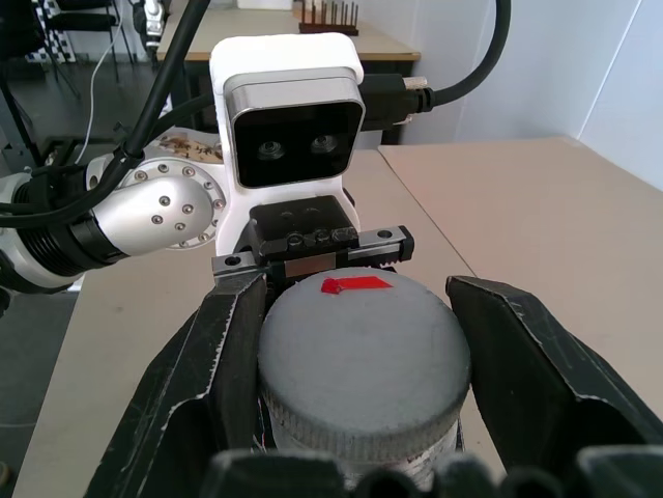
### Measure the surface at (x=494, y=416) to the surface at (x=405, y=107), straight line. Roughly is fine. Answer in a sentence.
That's roughly 4 in.

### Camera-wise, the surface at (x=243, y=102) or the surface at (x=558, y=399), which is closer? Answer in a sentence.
The surface at (x=558, y=399) is closest.

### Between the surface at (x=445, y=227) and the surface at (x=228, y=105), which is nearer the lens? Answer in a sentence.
The nearer one is the surface at (x=228, y=105).

